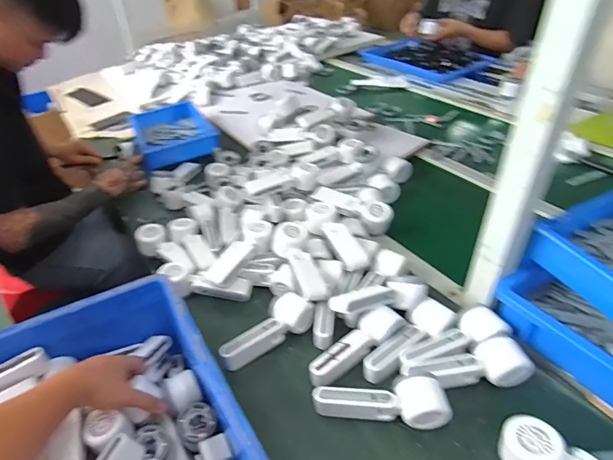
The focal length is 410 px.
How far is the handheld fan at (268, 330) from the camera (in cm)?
66.5
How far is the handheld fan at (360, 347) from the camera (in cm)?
62.0
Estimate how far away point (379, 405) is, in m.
0.52
